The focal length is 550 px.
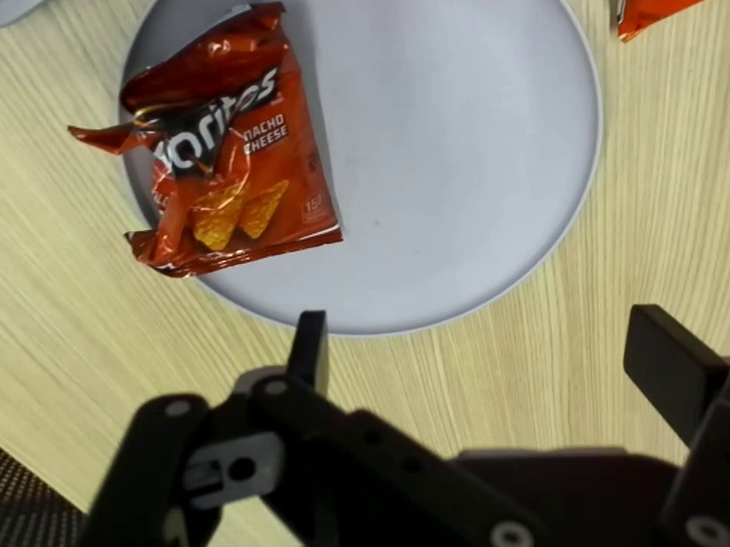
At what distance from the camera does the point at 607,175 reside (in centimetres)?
33.7

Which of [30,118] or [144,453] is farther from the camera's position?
[30,118]

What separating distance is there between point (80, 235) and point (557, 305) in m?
0.330

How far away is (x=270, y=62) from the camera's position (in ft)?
0.826

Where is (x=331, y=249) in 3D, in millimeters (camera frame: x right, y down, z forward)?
(-22, -16, 362)

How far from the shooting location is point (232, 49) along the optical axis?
24.7 cm

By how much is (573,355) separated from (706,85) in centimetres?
22.3

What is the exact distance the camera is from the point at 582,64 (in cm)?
27.8

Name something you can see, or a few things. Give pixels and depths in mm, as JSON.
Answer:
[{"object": "round pale grey plate", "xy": [444, 152], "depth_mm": 320}]

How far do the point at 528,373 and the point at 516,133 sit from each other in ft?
0.735

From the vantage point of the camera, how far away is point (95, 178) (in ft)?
1.079

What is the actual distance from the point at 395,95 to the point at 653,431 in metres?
0.416

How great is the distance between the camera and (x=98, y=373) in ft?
1.446

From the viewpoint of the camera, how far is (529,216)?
345mm

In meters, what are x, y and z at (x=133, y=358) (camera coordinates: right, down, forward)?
(-0.179, 0.066, 0.432)

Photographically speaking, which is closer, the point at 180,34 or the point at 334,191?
the point at 180,34

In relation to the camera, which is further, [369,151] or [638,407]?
[638,407]

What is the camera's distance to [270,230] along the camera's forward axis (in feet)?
1.028
